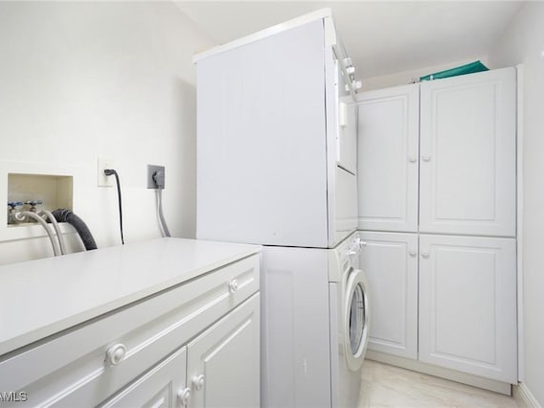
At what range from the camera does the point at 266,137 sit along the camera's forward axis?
3.99ft

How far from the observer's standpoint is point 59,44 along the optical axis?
1.00 meters

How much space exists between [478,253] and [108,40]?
2.38 metres

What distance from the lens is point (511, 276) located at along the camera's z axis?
1.66m

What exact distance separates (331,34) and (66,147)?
3.77ft

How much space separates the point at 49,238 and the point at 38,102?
49 centimetres

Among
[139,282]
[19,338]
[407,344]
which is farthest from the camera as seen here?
[407,344]

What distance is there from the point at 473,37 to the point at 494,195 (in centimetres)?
117

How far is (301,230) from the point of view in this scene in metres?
1.14

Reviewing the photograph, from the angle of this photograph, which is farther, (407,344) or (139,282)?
(407,344)

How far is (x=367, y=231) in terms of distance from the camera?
2.03m

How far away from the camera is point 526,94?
158 cm

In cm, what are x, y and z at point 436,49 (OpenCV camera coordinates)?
(128, -120, 210)

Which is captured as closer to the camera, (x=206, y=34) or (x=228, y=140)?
(x=228, y=140)

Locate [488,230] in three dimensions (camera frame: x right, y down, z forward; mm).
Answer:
(1371, 167, 1714)

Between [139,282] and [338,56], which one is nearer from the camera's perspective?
[139,282]

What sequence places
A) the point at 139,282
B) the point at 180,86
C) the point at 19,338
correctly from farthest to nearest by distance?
the point at 180,86 → the point at 139,282 → the point at 19,338

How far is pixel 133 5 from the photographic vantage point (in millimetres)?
1294

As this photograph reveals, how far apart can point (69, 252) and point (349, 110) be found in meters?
1.45

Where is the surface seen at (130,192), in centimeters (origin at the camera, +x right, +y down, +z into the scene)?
(-70, -5, 130)

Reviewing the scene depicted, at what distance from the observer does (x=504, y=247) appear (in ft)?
5.51

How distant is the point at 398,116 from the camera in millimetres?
1931

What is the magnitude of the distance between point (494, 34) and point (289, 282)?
89.0 inches
